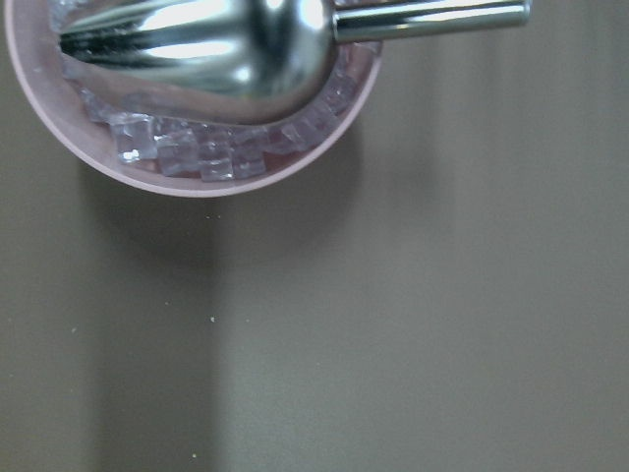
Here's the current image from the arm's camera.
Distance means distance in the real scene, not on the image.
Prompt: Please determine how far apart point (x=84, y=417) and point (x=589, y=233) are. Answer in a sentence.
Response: The direct distance between point (x=84, y=417) and point (x=589, y=233) works out to 40 centimetres.

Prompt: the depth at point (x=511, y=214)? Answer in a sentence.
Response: From where the picture was taken, point (x=511, y=214) is about 35 centimetres away.

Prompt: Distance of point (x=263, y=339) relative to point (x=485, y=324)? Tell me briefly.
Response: The Euclidean distance from point (x=485, y=324) to point (x=263, y=339) measures 17 centimetres.

